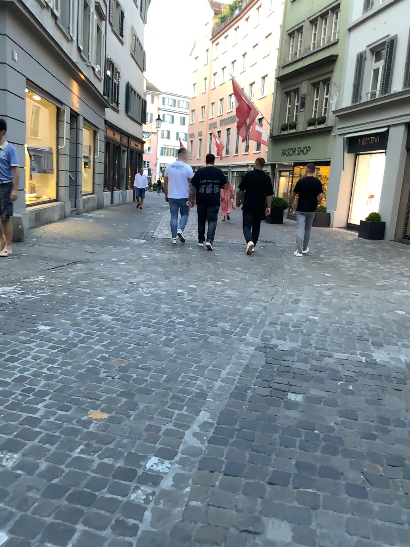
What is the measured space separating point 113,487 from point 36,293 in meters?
3.00

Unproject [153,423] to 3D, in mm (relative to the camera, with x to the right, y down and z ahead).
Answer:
(-262, 809, 2361)

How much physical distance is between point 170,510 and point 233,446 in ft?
1.74

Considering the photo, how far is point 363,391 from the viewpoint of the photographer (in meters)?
2.90

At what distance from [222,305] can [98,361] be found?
1.89m

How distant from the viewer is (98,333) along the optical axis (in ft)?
11.7

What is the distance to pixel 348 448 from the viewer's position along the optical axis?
2232 millimetres

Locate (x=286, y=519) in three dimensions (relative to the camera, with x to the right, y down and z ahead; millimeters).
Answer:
(313, 962, 1735)

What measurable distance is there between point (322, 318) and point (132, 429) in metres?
2.69

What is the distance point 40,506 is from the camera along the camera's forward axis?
1.70 metres

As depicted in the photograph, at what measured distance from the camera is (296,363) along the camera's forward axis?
3.32 meters

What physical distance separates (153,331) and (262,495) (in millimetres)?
2041

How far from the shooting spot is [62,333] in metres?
3.48

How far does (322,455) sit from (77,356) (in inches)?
67.8

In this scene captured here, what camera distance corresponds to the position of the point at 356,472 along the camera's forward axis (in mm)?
2049

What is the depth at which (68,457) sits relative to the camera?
199 cm

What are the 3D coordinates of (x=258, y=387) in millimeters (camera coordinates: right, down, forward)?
(347, 764, 2908)

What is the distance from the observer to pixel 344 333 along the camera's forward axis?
4.06 meters
